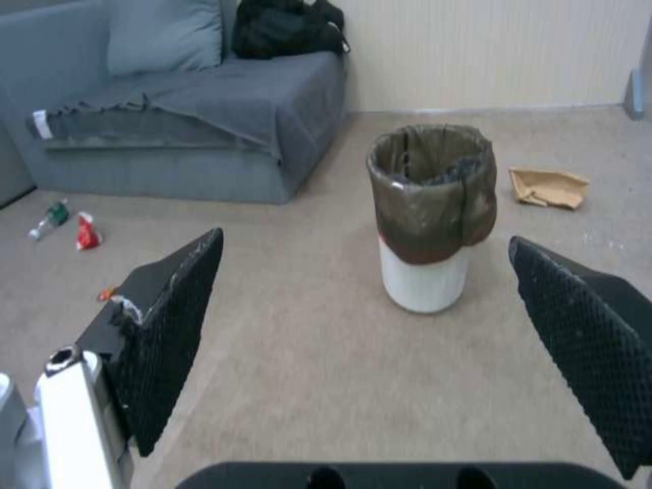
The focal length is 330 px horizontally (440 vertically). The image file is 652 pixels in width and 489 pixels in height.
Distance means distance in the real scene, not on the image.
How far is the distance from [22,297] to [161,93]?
0.675 m

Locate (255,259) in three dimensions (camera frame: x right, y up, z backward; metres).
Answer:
(-0.215, -0.023, -0.990)

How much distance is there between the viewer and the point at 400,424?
58.6cm

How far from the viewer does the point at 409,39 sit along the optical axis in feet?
4.975

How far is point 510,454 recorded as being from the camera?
20.71 inches

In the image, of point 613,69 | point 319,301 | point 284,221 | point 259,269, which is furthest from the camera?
point 613,69

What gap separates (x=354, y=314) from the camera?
0.782m

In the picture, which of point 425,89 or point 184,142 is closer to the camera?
point 184,142

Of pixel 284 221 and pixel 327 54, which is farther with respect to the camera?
pixel 327 54

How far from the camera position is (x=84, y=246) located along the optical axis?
1188 millimetres

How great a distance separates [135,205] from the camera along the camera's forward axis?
1365mm

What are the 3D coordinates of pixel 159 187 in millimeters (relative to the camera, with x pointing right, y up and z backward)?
(-690, 188, -1356)

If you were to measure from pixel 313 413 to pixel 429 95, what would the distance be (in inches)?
53.24

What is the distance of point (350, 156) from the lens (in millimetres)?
1391

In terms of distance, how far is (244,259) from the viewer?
99.8 centimetres

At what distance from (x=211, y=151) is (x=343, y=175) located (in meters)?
0.490

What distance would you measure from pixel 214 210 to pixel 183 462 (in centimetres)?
77.8

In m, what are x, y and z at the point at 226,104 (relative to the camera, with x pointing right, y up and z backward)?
(-0.328, 0.352, -1.078)

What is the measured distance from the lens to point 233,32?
1.602 m

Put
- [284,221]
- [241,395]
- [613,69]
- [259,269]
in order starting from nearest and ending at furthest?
[241,395] → [259,269] → [284,221] → [613,69]

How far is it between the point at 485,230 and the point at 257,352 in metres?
0.516

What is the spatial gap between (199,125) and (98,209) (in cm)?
62.3

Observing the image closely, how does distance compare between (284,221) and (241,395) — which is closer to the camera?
(241,395)
